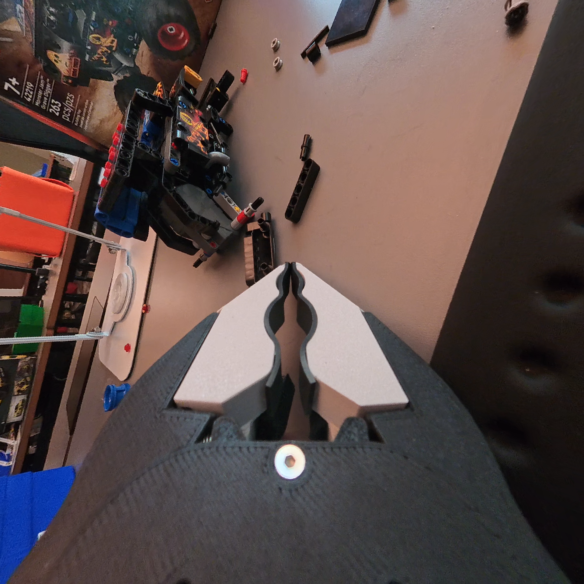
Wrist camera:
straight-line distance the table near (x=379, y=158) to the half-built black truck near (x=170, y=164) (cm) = 12.7
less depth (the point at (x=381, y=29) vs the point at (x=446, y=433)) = point at (x=446, y=433)
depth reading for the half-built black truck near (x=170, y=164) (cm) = 15.7
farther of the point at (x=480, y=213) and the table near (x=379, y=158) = table near (x=379, y=158)
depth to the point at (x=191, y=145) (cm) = 16.3
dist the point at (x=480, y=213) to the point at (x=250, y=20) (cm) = 31.1
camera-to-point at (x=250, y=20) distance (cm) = 24.9
